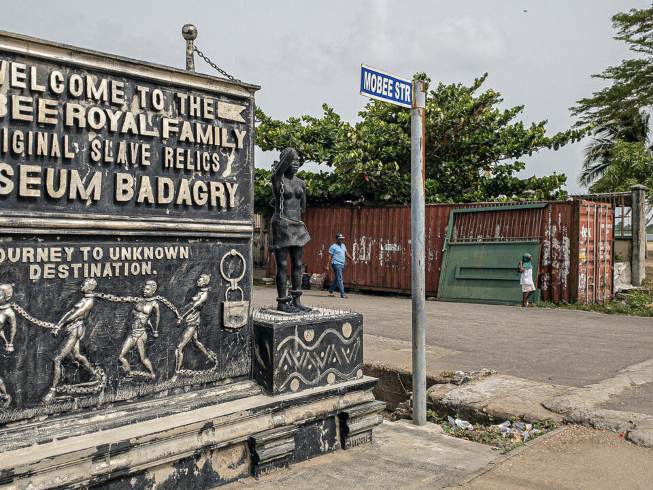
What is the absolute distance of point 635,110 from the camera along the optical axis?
20.4 metres

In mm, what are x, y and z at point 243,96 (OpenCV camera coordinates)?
(-577, -1031, 3916)

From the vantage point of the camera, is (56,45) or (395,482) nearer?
(56,45)

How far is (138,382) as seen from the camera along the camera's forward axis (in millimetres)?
3283

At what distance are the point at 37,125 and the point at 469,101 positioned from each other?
12961mm

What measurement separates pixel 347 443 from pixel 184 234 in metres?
1.91

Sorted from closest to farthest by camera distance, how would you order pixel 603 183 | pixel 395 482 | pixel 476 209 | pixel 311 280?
pixel 395 482
pixel 476 209
pixel 311 280
pixel 603 183

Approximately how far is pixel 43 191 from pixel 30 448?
131 centimetres

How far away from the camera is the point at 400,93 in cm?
428

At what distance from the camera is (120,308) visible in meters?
3.22

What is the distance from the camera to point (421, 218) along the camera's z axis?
440cm

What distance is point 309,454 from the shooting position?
3910mm

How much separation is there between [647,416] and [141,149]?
4.23 meters

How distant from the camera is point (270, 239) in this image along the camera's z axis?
453cm

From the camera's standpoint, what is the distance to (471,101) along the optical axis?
1440 cm

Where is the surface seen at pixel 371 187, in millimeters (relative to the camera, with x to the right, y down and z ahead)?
(1167, -1496, 14812)

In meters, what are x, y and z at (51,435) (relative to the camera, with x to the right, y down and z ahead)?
(-1.42, 0.98, 2.85)

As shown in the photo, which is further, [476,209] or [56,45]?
[476,209]

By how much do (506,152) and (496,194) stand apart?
1.17 m

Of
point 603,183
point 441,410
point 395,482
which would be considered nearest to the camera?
point 395,482

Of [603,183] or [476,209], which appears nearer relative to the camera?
[476,209]

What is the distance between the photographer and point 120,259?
10.6 ft

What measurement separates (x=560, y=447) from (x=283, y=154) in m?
2.86
